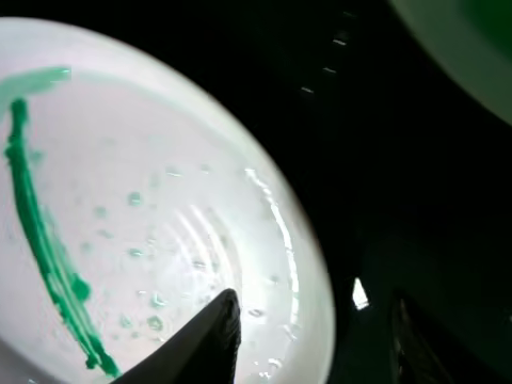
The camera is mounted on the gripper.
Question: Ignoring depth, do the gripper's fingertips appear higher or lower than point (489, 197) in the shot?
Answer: lower

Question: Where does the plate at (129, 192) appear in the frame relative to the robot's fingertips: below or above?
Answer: above

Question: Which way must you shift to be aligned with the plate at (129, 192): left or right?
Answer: left

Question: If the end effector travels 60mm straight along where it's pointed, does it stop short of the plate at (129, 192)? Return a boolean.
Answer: false

